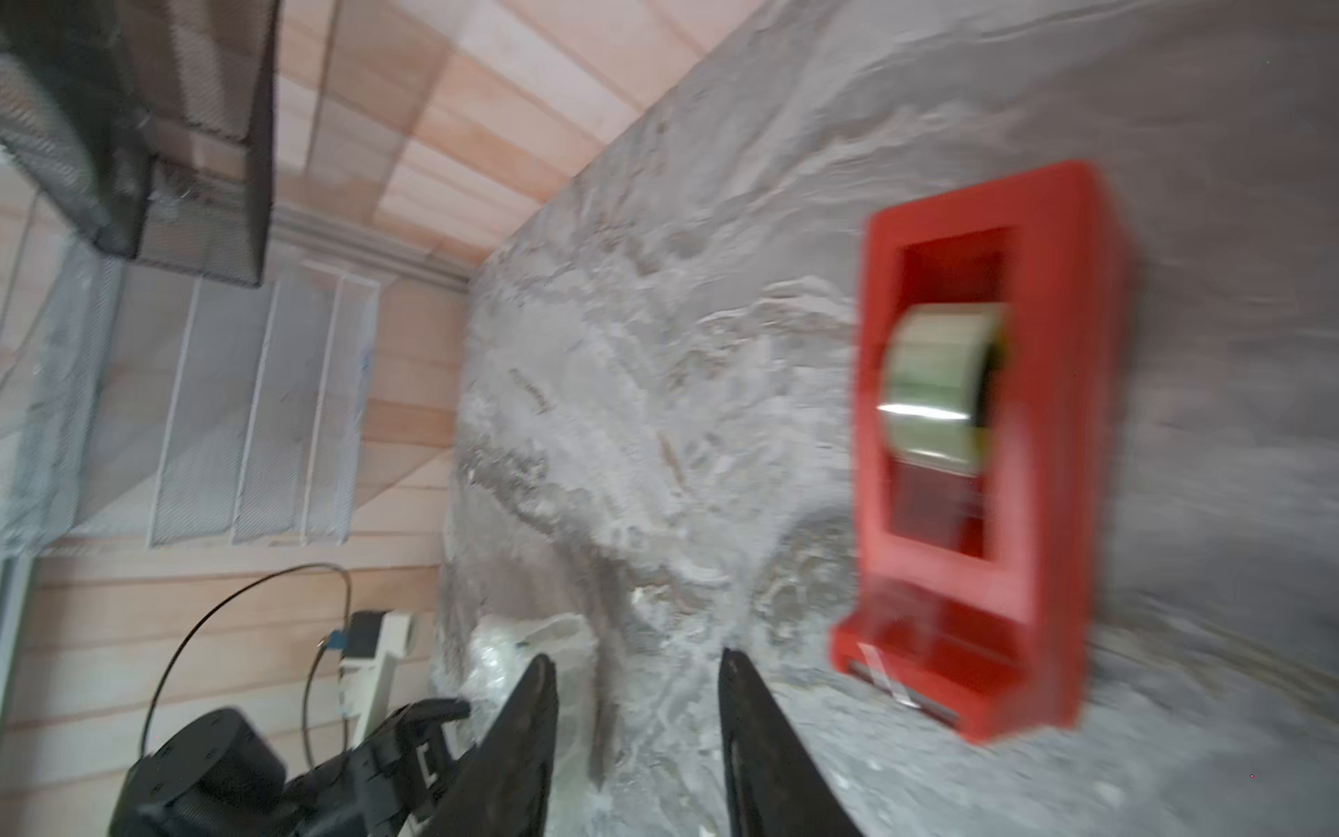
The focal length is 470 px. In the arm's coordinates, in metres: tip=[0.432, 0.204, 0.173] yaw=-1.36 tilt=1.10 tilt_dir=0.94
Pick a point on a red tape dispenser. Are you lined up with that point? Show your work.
Red tape dispenser: pixel (1052, 217)
Where the gripper would land if lowered straight down: (887, 632)
Error right in the image ~ 0.062 m
Error up in the image ~ 0.104 m
Image right, in the arm's axes = (cos(yaw), sin(yaw)) = (cos(-1.36), sin(-1.36)) = (0.209, -0.978)
Image up, in the arm's axes = (-sin(yaw), cos(yaw)) = (0.978, 0.209)
Move = error right * image right + error up * image up = 0.062 * (0.209, -0.978) + 0.104 * (0.978, 0.209) = (0.115, -0.039) m
Goal = tip + move = (0.432, 0.204) + (0.115, -0.039) = (0.547, 0.165) m
Distance to move = sqrt(0.115**2 + (-0.039)**2) = 0.121 m
Lined up (within 0.02 m)? 0.121 >= 0.02, so no
